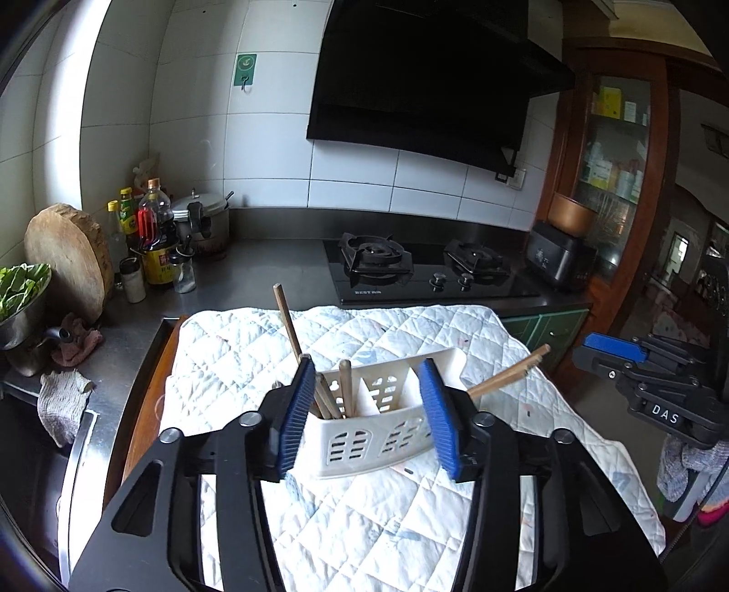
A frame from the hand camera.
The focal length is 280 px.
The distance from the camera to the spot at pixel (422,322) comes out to 62.3 cm.
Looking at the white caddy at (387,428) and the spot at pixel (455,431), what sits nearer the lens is the spot at pixel (455,431).
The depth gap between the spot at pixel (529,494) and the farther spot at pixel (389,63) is 43.6 cm.
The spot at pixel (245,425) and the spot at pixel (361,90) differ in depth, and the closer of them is the spot at pixel (245,425).
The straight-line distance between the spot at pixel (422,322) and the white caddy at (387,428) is 38.5 cm.
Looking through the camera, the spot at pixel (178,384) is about 35.6 cm away.
